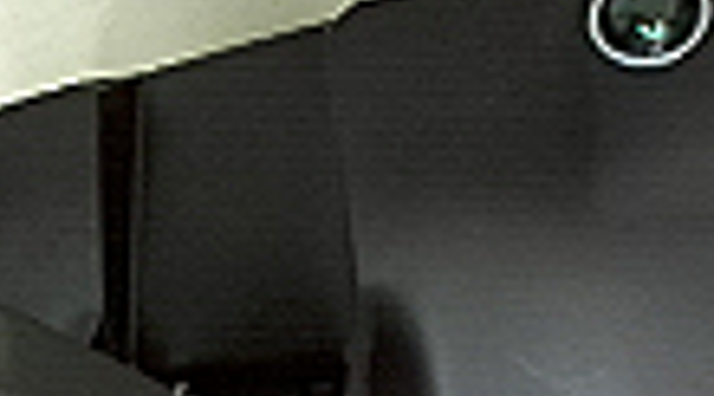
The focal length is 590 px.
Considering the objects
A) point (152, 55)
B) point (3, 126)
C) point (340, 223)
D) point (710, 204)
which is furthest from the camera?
point (152, 55)

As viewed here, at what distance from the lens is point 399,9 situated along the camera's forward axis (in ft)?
1.168

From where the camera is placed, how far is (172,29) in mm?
709

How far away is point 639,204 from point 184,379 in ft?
1.026

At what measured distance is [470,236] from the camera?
34.0 centimetres

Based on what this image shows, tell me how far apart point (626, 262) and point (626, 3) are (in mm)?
135

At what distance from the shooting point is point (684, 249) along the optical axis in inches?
12.60

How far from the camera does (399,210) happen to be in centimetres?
34.9

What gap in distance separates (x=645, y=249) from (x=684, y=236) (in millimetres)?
19

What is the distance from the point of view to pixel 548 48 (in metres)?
0.335

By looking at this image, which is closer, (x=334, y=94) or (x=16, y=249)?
(x=334, y=94)

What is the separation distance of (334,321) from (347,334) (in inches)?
0.45

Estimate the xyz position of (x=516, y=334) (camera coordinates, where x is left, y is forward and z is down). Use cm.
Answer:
(-8.4, 33.3, 7.3)

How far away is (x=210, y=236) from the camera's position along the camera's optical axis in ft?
1.411

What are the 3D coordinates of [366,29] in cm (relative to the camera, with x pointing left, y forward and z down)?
(-0.6, 36.1, -10.5)

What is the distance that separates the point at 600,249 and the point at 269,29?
1.561ft

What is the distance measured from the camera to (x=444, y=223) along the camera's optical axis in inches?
13.51

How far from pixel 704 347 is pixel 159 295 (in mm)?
341

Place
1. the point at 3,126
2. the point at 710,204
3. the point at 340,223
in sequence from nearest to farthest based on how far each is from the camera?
1. the point at 710,204
2. the point at 340,223
3. the point at 3,126

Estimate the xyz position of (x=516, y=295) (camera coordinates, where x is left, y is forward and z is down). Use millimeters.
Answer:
(-85, 334, 52)

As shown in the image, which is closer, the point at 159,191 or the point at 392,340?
the point at 392,340

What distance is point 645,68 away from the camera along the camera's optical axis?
12.72 inches

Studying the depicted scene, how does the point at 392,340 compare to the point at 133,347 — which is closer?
the point at 392,340
